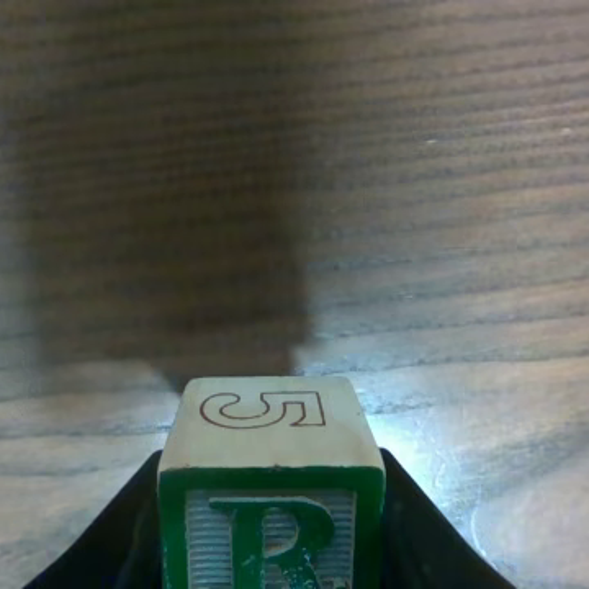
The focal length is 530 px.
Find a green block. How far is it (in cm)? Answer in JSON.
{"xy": [272, 476], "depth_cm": 6.7}
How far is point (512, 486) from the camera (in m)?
0.135
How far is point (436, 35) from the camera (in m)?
0.110
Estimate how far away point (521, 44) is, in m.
0.112
